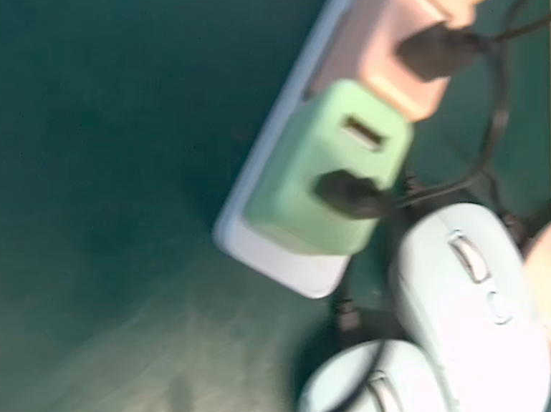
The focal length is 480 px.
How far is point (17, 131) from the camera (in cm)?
15.5
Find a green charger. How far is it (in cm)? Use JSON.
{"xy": [344, 131], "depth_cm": 12.3}
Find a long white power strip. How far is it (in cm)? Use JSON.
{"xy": [310, 275], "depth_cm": 16.5}
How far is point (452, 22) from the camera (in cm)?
13.8
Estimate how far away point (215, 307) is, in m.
0.18
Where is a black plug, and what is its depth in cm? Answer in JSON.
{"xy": [439, 51], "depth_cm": 12.0}
